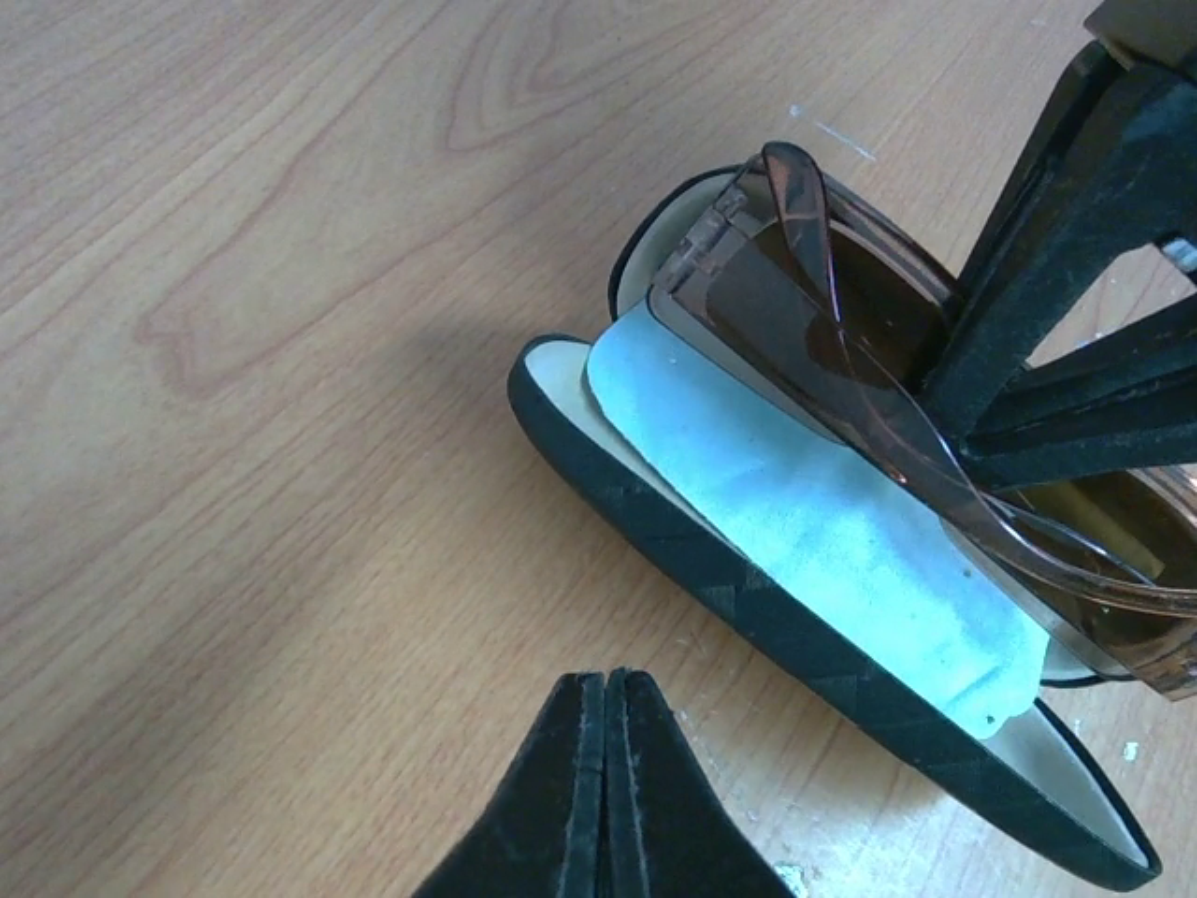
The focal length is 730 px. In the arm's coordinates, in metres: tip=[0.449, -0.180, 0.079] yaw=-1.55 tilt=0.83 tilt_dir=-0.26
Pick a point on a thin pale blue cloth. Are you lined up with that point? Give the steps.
Thin pale blue cloth: at (823, 543)
Going straight down, the gripper lands at: (512, 721)
Error right in the picture ≈ 0.071 m
Error up in the picture ≈ 0.040 m
Picture right, in the arm's axes = (cos(yaw), sin(yaw)) = (cos(-1.55), sin(-1.55)) = (0.021, -1.000)
Picture up, in the arm's axes = (-sin(yaw), cos(yaw)) = (1.000, 0.021)
Move = error right × picture right + error up × picture up = 0.071 × (0.021, -1.000) + 0.040 × (1.000, 0.021) = (0.041, -0.070) m
Target = tip + move = (0.449, -0.180) + (0.041, -0.070) = (0.490, -0.250) m
Length of the move = √(0.041² + (-0.070)²) = 0.081 m
Lined up (within 0.02 m)? 0.081 ≥ 0.02, so no
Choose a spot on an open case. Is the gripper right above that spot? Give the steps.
Open case: at (698, 554)
Going straight down, the gripper lands at: (512, 721)
Error right in the picture ≈ 0.023 m
Error up in the picture ≈ 0.027 m
Picture right, in the arm's axes = (cos(yaw), sin(yaw)) = (cos(-1.55), sin(-1.55)) = (0.021, -1.000)
Picture up, in the arm's axes = (-sin(yaw), cos(yaw)) = (1.000, 0.021)
Move = error right × picture right + error up × picture up = 0.023 × (0.021, -1.000) + 0.027 × (1.000, 0.021) = (0.027, -0.022) m
Target = tip + move = (0.449, -0.180) + (0.027, -0.022) = (0.476, -0.202) m
Length of the move = √(0.027² + (-0.022)²) = 0.035 m
Lined up (within 0.02 m)? 0.035 ≥ 0.02, so no
